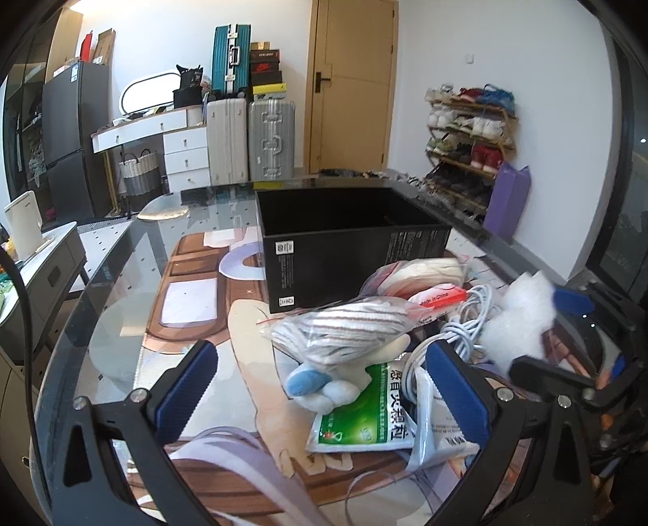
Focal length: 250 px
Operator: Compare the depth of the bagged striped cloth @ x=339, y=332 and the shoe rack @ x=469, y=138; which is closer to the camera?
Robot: the bagged striped cloth
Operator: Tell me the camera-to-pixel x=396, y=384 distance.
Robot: 14.1 centimeters
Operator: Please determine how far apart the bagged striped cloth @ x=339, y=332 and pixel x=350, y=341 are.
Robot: 0.7 centimeters
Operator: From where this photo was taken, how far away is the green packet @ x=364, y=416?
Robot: 12.7 centimeters
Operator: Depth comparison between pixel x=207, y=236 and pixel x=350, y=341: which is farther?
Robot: pixel x=207, y=236
